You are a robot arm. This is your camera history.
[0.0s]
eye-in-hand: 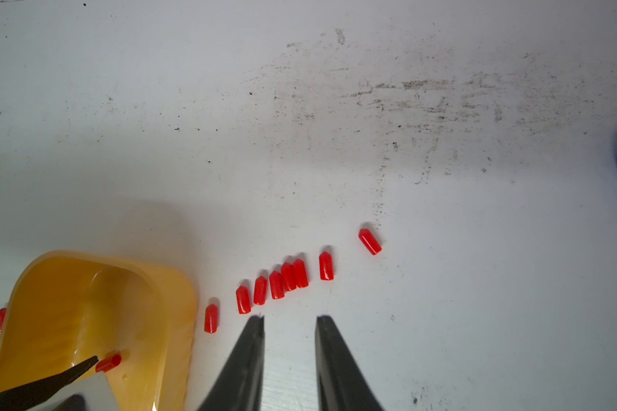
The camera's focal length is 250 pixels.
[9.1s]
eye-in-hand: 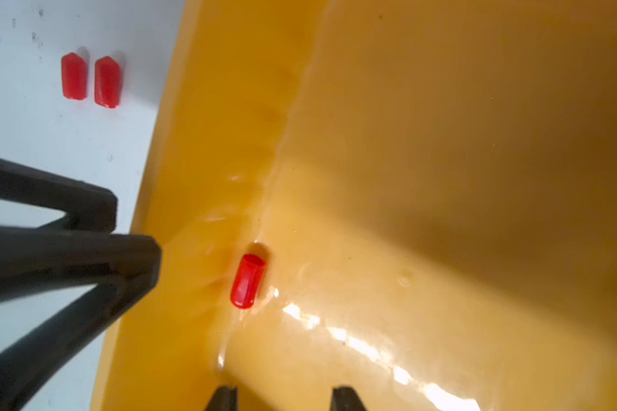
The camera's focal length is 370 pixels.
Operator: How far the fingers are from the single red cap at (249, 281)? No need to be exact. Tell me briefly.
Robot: Estimated at 7 centimetres.
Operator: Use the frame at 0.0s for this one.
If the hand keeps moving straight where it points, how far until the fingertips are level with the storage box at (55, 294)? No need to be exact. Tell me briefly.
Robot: Looks like 12 centimetres.
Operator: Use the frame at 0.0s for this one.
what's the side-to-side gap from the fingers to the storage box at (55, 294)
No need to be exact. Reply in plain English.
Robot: 24 centimetres to the left to line up with the storage box at (55, 294).
